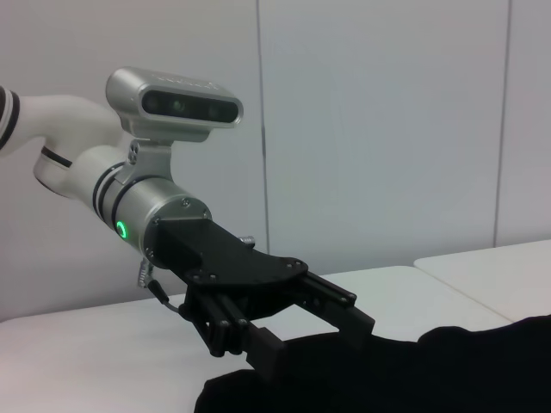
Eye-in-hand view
**Which has the lower depth value, the spot at (473,346) or the spot at (296,18)?**
Closer: the spot at (473,346)

**Can you tell me whether the spot at (473,292) or the spot at (52,391) is closer to the camera?**
The nearer one is the spot at (52,391).

**camera to the spot at (432,32) distance pls**
Approximately 80.2 cm.

**I want to know how far the spot at (350,141) is from the camera.**
Maybe 82.1 cm.

